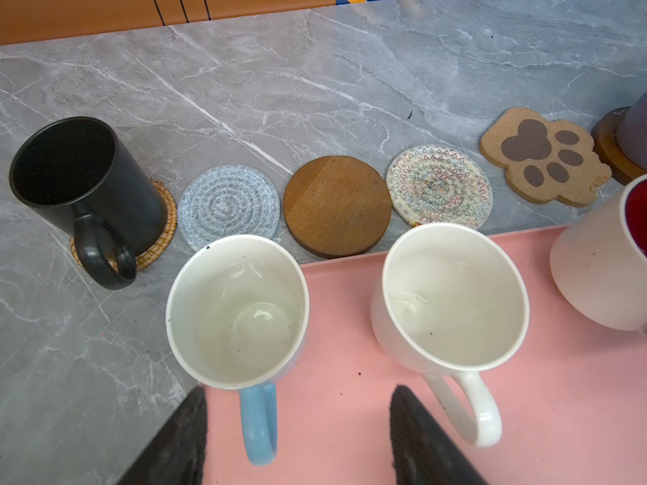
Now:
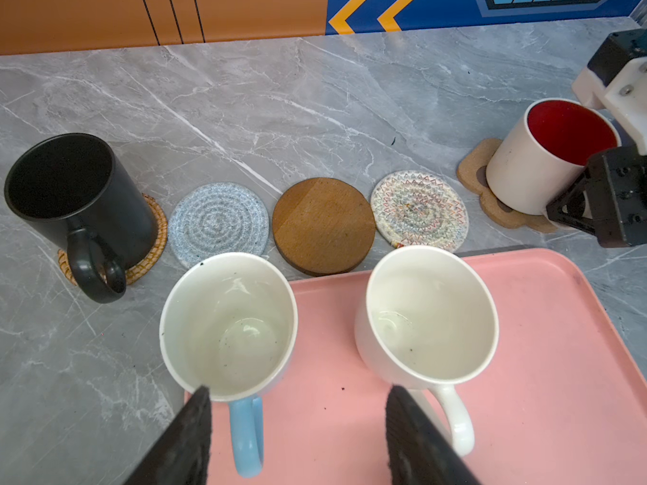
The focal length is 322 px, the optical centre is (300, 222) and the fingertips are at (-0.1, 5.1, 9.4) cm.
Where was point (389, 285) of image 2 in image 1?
[407, 266]
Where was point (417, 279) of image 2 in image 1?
[438, 259]
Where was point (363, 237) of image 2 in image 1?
[378, 216]
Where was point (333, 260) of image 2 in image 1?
[347, 241]
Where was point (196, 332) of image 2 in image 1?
[205, 317]
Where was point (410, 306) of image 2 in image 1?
[430, 288]
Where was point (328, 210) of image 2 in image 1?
[341, 189]
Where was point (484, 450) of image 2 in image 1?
[511, 439]
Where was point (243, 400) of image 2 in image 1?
[254, 387]
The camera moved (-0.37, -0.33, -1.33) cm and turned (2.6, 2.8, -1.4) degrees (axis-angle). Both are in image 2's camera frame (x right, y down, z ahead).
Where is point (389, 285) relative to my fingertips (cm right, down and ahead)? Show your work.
Same point in image 1: (407, 266)
Lens distortion: small
Without the rotation = (407, 266) rotated by (-2.6, -2.8, 1.4) degrees = (389, 283)
Disparity in y = 283 - 285 = -2 px, too small to triangulate
Estimated depth ≈ 24.7 cm
Right of the camera ≈ 6.9 cm
Down from the camera ≈ 4.5 cm
Offset = (right, down, depth) - fingertips = (6.9, 4.5, 24.7) - (-0.1, 5.1, 9.4) = (7.0, -0.6, 15.3) cm
If I closed now, would that point be between the fingertips? no
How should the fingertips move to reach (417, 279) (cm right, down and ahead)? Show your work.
Same point in image 1: (438, 259)
Lens distortion: small
Without the rotation = (438, 259) rotated by (-2.6, -2.8, 1.4) degrees = (419, 276)
Disparity in y = 276 - 279 = -3 px, too small to triangulate
Estimated depth ≈ 24.3 cm
Right of the camera ≈ 8.9 cm
Down from the camera ≈ 4.1 cm
Offset = (right, down, depth) - fingertips = (8.9, 4.1, 24.3) - (-0.1, 5.1, 9.4) = (9.0, -1.0, 14.9) cm
If I closed now, would that point be between the fingertips? no
